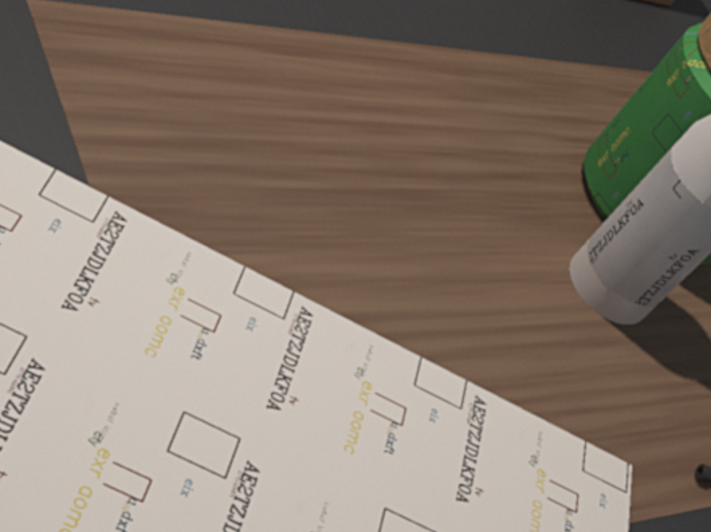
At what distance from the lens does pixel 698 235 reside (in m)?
0.52

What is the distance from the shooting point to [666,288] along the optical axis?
1.779 feet

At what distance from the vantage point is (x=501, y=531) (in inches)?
17.55

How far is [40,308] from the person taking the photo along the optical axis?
16.40 inches

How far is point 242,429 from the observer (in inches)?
16.62

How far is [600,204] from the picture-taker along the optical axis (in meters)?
0.60

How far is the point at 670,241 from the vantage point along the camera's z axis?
52.0cm

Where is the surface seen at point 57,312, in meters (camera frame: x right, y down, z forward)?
(-0.101, 0.016, 0.419)

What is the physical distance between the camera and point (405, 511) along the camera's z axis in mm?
432

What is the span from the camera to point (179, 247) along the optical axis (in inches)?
18.23
